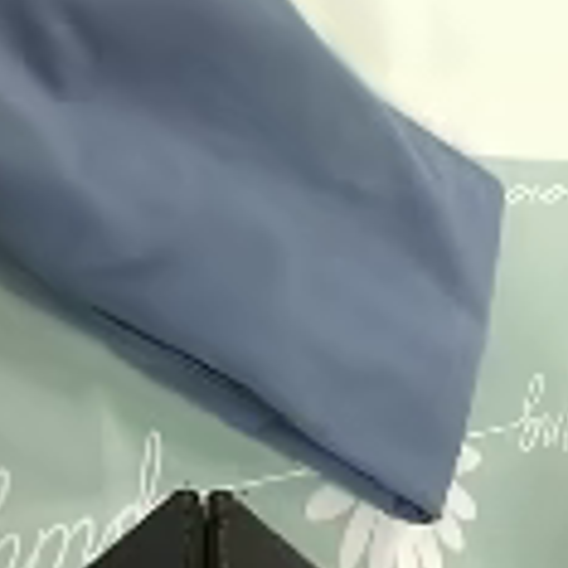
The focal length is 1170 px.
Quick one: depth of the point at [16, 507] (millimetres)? The point at [16, 507] sits about 364 millimetres away.
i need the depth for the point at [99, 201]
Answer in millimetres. Estimated at 407 millimetres.
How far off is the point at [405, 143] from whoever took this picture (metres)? The depth is 0.484 metres.
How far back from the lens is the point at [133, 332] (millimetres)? I'd estimate 411 millimetres.
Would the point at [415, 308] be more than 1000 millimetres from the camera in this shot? No.
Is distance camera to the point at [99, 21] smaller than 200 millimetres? No.
